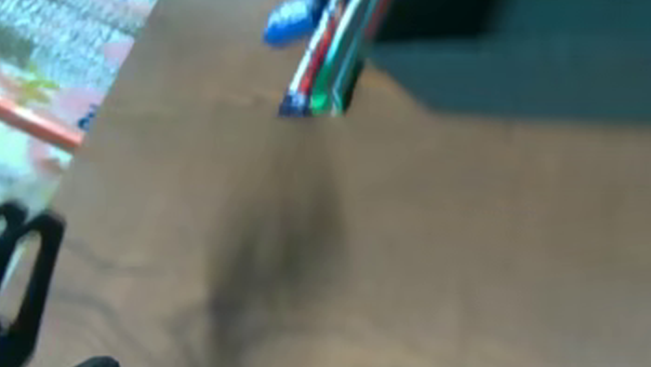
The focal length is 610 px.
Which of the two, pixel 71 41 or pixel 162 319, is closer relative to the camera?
pixel 162 319

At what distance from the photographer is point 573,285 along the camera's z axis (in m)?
0.276

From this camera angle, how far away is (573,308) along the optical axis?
0.890ft

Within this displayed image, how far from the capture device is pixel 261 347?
43.3cm

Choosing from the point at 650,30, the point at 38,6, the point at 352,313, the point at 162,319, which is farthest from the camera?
the point at 38,6

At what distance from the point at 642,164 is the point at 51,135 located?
111.4 centimetres

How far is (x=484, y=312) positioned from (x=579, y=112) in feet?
0.380

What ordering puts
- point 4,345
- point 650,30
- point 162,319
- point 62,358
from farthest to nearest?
point 62,358 > point 162,319 > point 4,345 > point 650,30

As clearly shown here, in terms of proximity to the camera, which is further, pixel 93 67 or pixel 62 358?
pixel 93 67

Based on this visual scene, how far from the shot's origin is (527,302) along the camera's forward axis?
291 millimetres

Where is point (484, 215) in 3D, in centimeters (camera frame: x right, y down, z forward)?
(9.1, 1.8, 33.4)

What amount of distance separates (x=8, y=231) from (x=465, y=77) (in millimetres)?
256

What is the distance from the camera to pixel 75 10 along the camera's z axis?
1.137m

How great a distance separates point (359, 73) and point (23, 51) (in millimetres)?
843

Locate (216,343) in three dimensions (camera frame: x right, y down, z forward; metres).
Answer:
(-0.080, 0.122, 0.475)

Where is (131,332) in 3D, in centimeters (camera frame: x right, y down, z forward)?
(-17.4, 13.6, 58.2)

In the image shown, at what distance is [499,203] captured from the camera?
1.080ft

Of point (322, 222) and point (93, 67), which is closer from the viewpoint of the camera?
point (322, 222)

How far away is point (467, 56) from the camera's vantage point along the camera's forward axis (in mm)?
288

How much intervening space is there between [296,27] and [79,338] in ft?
1.268

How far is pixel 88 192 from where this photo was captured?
32.51 inches

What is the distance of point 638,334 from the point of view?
0.245 m

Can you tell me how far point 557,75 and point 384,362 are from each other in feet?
0.609
